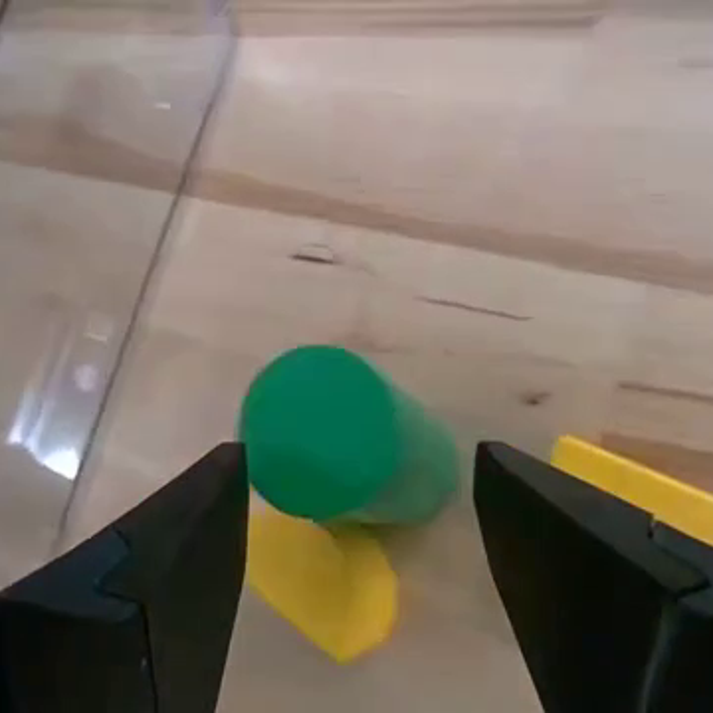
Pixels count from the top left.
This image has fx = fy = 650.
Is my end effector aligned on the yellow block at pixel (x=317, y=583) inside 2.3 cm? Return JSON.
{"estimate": false}
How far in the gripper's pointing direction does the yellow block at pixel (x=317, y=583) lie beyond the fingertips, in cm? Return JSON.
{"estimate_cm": 3.0}
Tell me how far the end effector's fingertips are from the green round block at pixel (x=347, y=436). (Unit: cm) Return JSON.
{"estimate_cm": 0.6}
